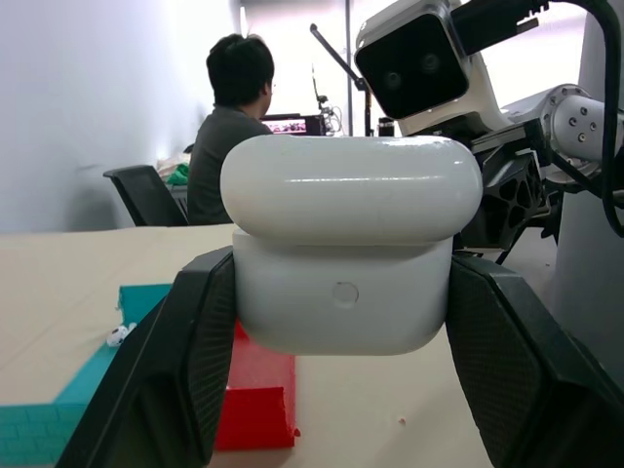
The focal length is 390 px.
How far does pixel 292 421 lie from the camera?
215mm

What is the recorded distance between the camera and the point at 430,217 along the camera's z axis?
0.08 metres

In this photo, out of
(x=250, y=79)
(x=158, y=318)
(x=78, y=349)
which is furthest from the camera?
(x=250, y=79)

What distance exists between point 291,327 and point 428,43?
0.434 feet

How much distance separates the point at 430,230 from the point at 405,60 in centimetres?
11.5

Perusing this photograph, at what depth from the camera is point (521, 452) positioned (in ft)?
0.21

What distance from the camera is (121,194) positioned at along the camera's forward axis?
0.90 m

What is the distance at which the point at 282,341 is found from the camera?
0.294 feet

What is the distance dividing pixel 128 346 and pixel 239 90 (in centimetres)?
106.4

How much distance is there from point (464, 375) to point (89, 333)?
0.35m

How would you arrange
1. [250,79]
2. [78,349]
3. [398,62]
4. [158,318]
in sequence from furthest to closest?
[250,79]
[78,349]
[398,62]
[158,318]

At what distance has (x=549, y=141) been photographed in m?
0.21

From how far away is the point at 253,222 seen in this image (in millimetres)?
79

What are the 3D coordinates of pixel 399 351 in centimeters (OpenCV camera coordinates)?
(2.1, 2.7, 8.8)

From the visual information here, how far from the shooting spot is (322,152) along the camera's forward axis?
80 millimetres

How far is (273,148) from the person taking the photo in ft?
0.27

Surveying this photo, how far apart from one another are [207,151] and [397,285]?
1012mm

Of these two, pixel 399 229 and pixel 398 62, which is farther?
pixel 398 62

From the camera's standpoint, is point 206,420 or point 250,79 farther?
point 250,79

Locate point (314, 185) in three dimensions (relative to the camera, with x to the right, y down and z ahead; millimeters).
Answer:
(1, -10, 76)

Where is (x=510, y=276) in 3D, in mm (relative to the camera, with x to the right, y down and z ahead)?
(41, 8, 77)

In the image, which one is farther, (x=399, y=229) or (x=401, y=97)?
(x=401, y=97)

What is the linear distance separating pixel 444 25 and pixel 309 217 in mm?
120
